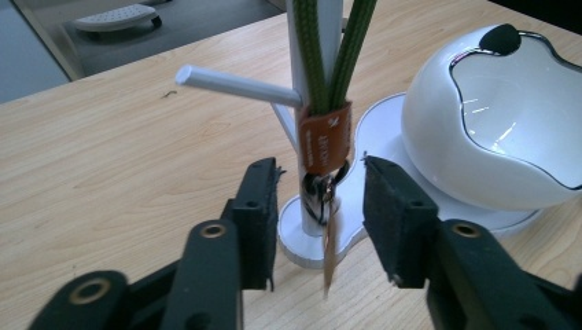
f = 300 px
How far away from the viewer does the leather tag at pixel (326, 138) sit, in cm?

About 12.3 cm.

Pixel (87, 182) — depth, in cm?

Roughly 27.5 cm.

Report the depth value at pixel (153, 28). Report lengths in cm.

I'd estimate 162.5 cm.

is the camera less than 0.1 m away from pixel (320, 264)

no

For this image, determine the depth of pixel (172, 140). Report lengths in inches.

I'd estimate 12.0 in.

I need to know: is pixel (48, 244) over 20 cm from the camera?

yes

